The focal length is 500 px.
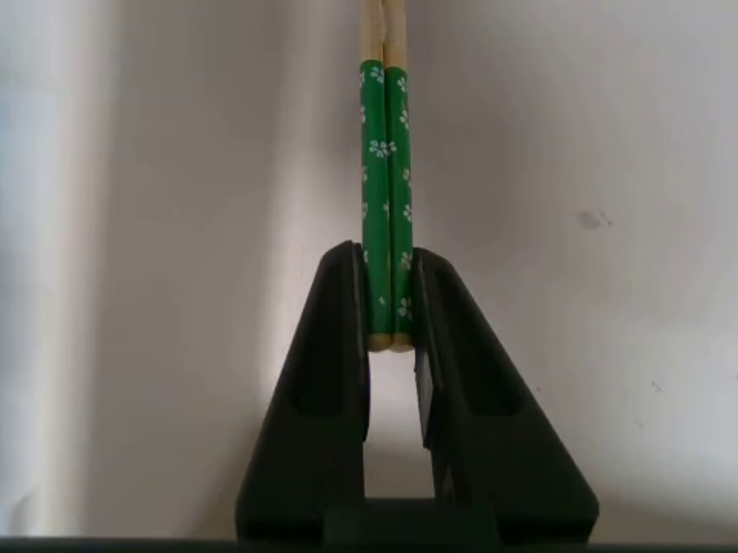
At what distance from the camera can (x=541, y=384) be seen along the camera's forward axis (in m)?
0.24

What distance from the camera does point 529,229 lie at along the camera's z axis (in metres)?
0.24

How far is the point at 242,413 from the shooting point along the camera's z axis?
248 millimetres

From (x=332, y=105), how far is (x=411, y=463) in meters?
0.18

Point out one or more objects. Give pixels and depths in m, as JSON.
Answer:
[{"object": "chopsticks", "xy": [388, 154], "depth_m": 0.129}]

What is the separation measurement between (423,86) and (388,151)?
5.13 inches

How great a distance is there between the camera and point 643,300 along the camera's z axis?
0.743 feet

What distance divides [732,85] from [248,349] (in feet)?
0.81

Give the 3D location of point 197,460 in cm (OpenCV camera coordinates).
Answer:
(-7.3, 7.8, 21.0)

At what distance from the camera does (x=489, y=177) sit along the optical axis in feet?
0.78

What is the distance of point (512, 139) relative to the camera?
236 mm

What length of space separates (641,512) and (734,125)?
0.571 feet

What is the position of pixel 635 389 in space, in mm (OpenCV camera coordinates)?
(119, 50, 228)

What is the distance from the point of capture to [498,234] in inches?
9.40

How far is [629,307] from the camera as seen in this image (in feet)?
0.75
